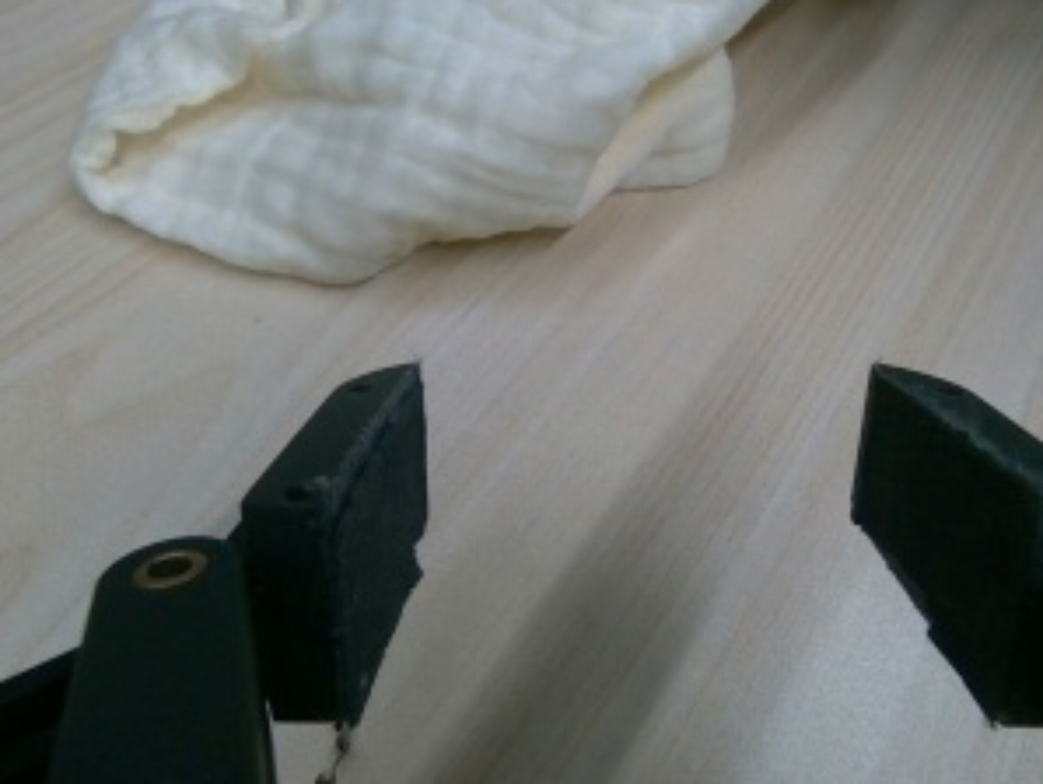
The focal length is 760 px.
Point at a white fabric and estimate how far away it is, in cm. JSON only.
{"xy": [362, 103], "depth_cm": 14.7}
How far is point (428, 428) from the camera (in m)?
0.141
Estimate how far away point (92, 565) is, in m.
0.122
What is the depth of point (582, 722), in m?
0.121
